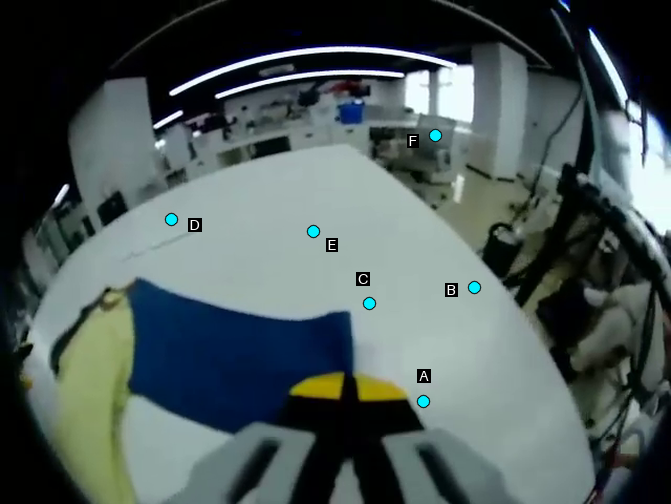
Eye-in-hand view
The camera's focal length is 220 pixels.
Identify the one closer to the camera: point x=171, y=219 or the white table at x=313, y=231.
The white table at x=313, y=231
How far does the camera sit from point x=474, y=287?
187 mm
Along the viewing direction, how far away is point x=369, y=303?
189 mm
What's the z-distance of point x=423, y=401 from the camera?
122 mm
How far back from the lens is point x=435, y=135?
1808 mm
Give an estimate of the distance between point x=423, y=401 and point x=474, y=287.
121 mm
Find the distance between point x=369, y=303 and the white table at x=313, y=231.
137 mm
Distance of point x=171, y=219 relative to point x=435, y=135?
2309 mm
